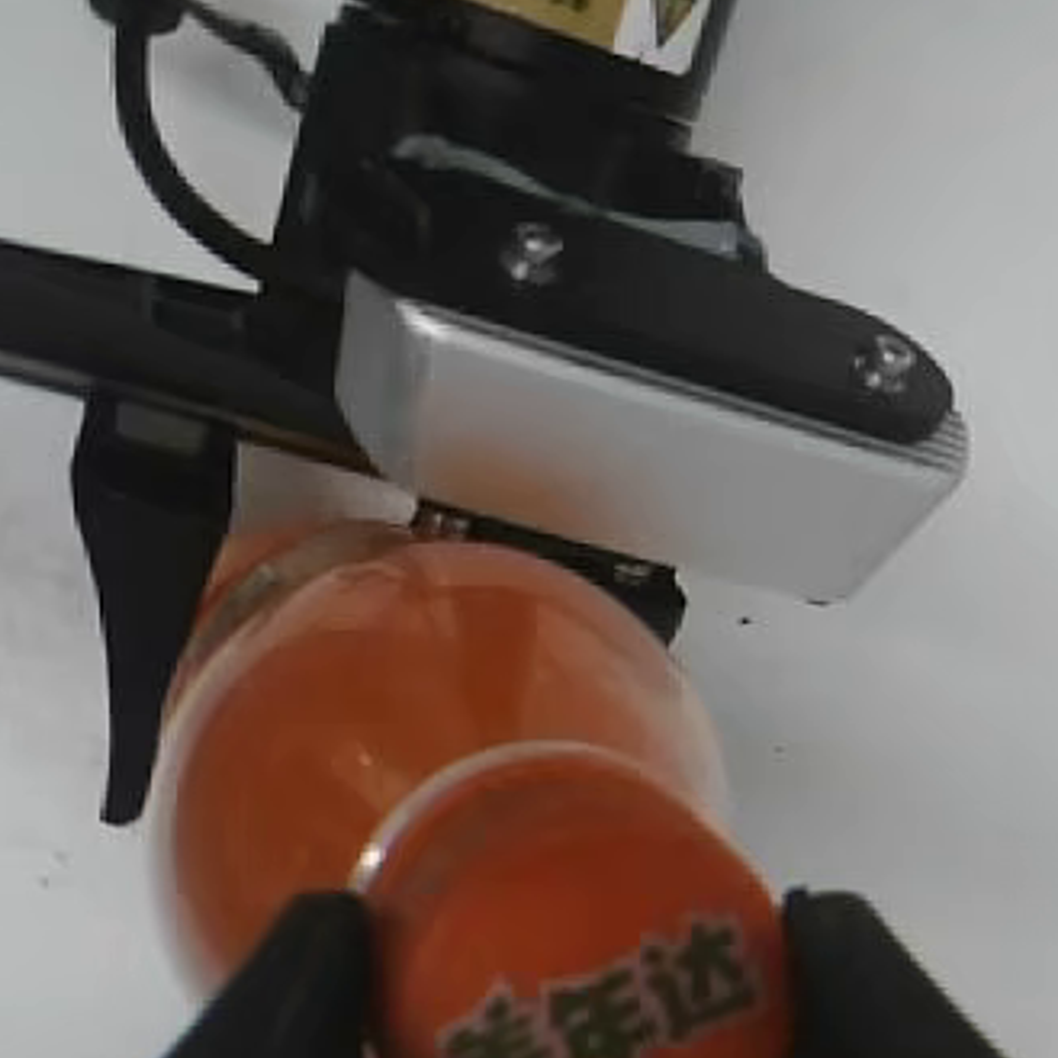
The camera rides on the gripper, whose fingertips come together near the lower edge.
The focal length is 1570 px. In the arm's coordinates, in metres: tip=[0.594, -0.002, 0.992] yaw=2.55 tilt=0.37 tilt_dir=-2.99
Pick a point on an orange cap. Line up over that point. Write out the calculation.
Orange cap: at (577, 1021)
Going straight down, the gripper lands at: (580, 1013)
Error right in the image ≈ -0.005 m
Error up in the image ≈ 0.006 m
Image right, in the arm's axes = (cos(yaw), sin(yaw)) = (cos(2.55), sin(2.55)) = (-0.830, 0.558)
Image up, in the arm's axes = (-sin(yaw), cos(yaw)) = (-0.558, -0.830)
Move = error right × image right + error up × image up = -0.005 × (-0.830, 0.558) + 0.006 × (-0.558, -0.830) = (0.001, -0.008) m
Goal = tip + move = (0.594, -0.002) + (0.001, -0.008) = (0.595, -0.010) m
Length of the move = √(0.001² + (-0.008)²) = 0.008 m
Lined up to begin with (within 0.02 m)? 0.008 < 0.02, so yes
